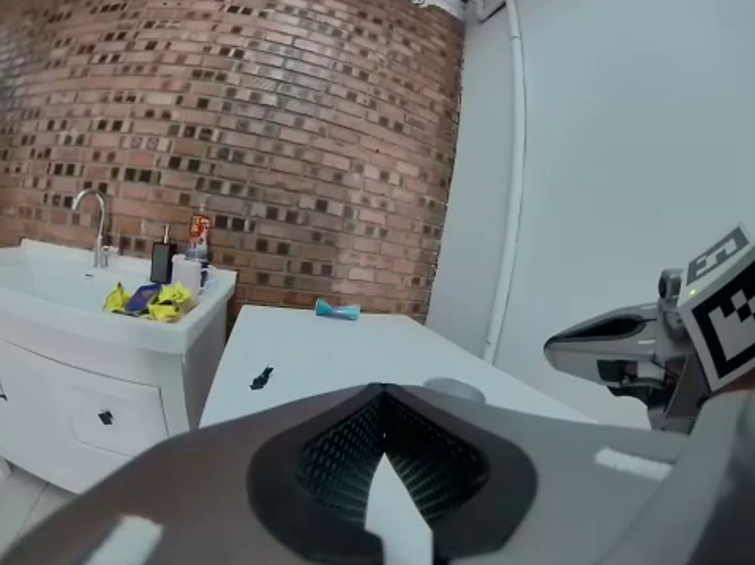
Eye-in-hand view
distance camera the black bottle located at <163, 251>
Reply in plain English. 58.6 centimeters.
